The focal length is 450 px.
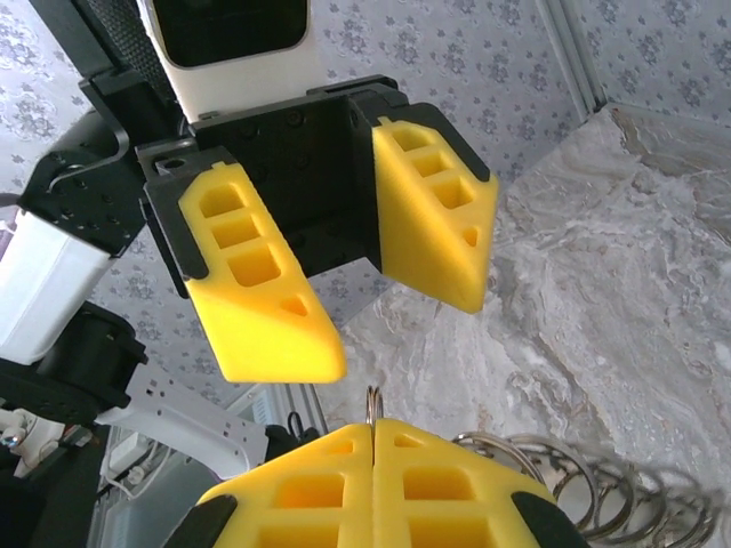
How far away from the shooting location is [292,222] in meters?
0.169

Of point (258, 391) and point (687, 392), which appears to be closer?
point (687, 392)

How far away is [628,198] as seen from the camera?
630 mm

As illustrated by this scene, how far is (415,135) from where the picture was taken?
141 mm

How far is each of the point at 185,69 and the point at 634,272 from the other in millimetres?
578

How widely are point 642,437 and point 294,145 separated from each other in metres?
0.469

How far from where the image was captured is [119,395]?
0.423 metres

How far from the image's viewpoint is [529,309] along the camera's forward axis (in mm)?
617

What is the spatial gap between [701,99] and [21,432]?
5.406ft

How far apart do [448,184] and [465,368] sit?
528mm

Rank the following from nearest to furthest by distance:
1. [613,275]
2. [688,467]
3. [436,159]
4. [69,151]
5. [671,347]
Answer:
1. [436,159]
2. [69,151]
3. [688,467]
4. [671,347]
5. [613,275]

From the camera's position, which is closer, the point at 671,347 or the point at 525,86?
the point at 671,347

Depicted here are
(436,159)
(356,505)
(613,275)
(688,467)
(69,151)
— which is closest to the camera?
(356,505)

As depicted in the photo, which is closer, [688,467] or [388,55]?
[688,467]

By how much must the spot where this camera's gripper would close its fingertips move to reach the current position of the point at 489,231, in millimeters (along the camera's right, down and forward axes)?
(32, -47, 27)

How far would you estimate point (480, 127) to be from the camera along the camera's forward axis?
79.3 cm

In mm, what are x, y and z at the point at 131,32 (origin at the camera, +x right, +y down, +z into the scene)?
(-96, -99, 181)

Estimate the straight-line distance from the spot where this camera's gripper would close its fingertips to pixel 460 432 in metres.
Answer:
0.514

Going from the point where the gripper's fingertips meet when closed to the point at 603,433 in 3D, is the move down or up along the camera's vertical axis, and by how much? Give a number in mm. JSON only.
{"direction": "down", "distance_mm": 132}

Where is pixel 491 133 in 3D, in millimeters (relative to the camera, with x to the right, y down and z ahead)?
(226, -257, 806)

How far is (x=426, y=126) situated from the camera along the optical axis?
0.143m

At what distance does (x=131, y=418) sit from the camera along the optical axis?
0.441 metres

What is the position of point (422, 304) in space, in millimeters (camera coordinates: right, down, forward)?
(92, 50, 749)

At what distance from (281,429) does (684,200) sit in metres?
0.610

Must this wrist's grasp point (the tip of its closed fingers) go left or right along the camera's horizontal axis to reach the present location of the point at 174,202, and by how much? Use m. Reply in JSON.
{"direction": "left", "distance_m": 0.051}

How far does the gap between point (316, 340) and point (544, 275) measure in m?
0.600

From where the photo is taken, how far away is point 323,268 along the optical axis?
7.18 inches
